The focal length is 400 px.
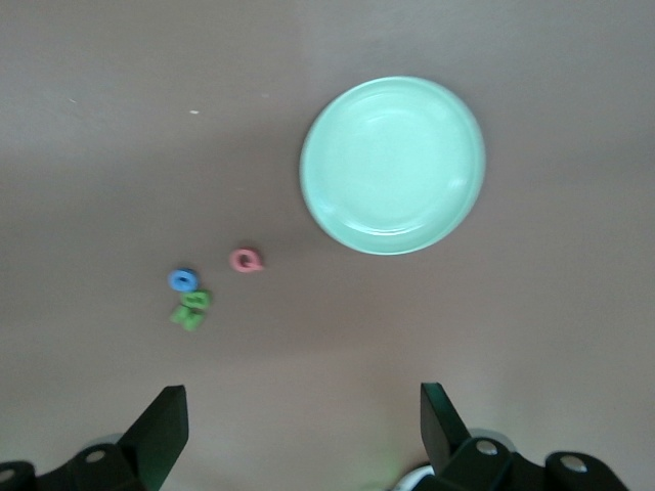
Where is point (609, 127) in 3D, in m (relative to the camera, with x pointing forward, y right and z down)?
(0.443, 0.316, -0.135)

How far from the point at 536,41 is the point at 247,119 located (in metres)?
0.32

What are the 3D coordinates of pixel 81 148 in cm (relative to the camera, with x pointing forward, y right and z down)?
(45.4, -28.7, -11.4)

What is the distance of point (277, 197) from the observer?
475mm

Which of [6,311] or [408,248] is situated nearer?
[408,248]

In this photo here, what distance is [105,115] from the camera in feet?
1.44

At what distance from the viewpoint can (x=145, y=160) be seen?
458 mm

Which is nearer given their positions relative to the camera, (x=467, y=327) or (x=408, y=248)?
(x=408, y=248)

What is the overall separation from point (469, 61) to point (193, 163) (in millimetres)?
325

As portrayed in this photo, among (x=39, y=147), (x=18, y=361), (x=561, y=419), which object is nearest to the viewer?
(x=39, y=147)

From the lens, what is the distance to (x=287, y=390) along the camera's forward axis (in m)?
0.59

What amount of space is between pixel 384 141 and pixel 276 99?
0.418ft

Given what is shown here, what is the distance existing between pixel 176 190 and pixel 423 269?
32.1 cm

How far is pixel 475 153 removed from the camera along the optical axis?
43.4cm

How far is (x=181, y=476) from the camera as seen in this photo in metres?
0.66

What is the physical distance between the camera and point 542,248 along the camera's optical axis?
49.9cm

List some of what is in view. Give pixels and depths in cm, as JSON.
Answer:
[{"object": "mint plate", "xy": [394, 165], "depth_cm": 45.6}]

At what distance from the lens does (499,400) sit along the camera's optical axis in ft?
1.95
